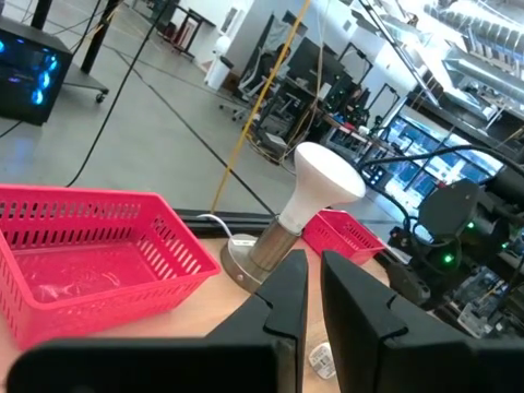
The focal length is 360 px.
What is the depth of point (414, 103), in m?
4.702
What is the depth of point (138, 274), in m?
0.324
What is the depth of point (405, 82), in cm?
468.4
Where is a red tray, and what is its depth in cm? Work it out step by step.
Location: (96, 261)
Endpoints: (83, 189), (113, 326)
Apparent size = sqrt((113 - 83)^2 + (326 - 189)^2) = 140 px
Physical size ≈ 11.3 cm
Distance = focal length * physical size / apparent size = 360 * 11.3 / 140 = 29.1 cm
